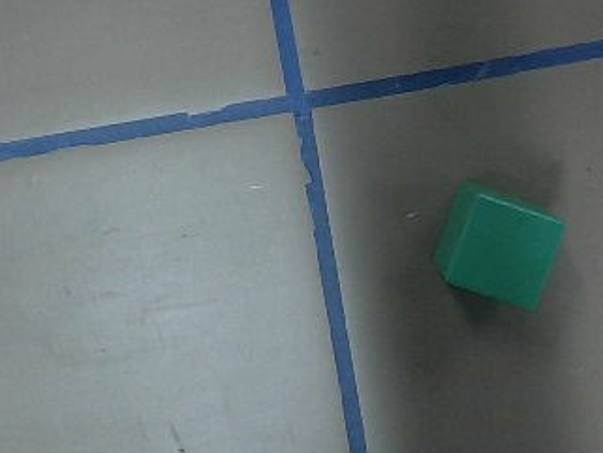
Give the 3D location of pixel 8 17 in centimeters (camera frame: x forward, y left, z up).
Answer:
(48.0, 16.5, 11.7)

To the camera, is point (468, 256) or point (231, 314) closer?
point (468, 256)

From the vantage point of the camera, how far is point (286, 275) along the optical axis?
50.5 centimetres

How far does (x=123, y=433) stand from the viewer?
1.725 ft

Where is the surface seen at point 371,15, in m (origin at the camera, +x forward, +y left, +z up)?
(0.476, -0.039, 0.117)

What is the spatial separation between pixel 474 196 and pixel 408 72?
3.23 inches

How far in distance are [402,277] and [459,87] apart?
113 millimetres

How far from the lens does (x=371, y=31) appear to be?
0.478 m

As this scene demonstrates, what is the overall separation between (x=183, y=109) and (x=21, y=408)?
0.667 feet

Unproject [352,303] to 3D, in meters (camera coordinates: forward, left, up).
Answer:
(0.508, -0.029, -0.044)

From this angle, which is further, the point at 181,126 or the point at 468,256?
the point at 181,126

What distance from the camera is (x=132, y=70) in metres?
0.484

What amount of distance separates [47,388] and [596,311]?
0.323m

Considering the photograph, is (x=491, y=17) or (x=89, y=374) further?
(x=89, y=374)

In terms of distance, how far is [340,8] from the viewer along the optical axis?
0.476 m

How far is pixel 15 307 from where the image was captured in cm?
51.2

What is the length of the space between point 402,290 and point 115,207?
6.78 inches

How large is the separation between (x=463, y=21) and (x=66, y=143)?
0.767 ft

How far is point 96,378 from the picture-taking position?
520 millimetres

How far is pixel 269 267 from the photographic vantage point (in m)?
0.505

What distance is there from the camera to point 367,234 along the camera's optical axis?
1.639 feet
